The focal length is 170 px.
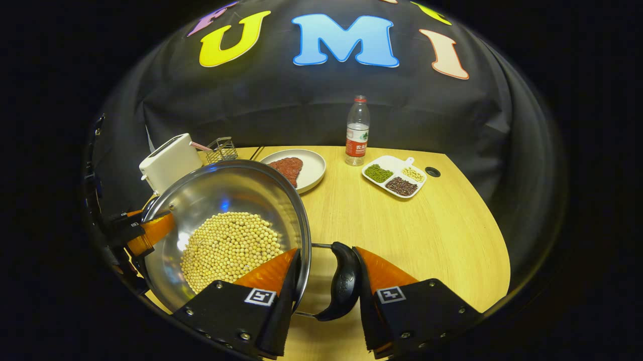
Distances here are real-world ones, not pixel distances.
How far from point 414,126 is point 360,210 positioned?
1.340 ft

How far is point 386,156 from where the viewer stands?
1.529ft

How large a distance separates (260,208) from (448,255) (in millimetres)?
357

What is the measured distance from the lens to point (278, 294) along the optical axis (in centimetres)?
7.0

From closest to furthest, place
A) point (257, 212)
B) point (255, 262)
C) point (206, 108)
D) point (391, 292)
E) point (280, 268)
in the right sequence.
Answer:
point (391, 292), point (280, 268), point (255, 262), point (257, 212), point (206, 108)

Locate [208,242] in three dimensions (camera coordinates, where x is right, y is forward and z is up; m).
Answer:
(-0.170, 0.181, -0.100)

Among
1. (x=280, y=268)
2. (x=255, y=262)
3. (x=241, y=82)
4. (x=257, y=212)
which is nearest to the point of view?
(x=280, y=268)

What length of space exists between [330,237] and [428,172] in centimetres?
37.6

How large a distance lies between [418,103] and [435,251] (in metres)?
0.50

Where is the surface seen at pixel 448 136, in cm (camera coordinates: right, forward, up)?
(48.7, 45.0, 21.1)

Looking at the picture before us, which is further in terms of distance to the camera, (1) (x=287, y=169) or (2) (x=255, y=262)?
(1) (x=287, y=169)

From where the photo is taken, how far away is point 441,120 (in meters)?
0.42

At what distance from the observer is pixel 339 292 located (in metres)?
0.09

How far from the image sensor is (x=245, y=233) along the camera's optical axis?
199 millimetres

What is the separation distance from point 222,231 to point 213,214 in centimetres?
4.8

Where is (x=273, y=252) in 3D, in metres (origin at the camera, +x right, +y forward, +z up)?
(-0.060, 0.174, -0.095)

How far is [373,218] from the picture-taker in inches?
12.19

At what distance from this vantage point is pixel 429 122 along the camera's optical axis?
43.9 cm

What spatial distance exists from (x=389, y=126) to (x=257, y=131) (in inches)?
19.08

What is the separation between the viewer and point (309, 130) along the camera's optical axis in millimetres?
541

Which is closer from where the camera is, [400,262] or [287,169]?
[400,262]

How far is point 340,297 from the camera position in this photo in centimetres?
8.3
